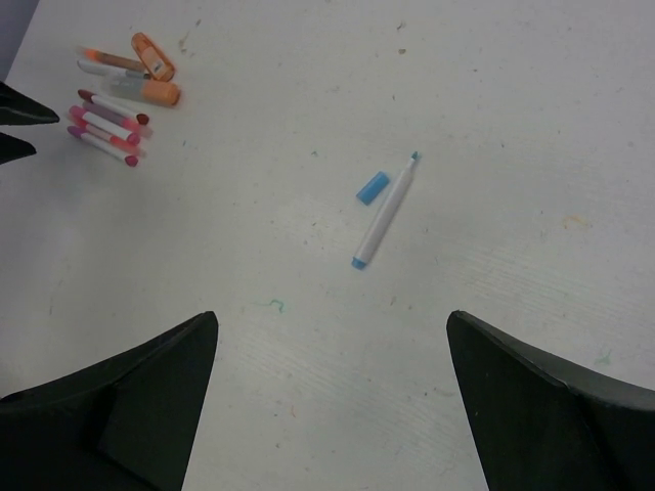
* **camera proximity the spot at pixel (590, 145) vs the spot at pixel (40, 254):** spot at pixel (590, 145)
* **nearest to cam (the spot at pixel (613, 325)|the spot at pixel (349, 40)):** spot at pixel (613, 325)
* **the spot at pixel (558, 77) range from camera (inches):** 12.8
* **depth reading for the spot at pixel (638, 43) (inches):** 12.2
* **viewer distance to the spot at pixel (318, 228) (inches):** 14.6
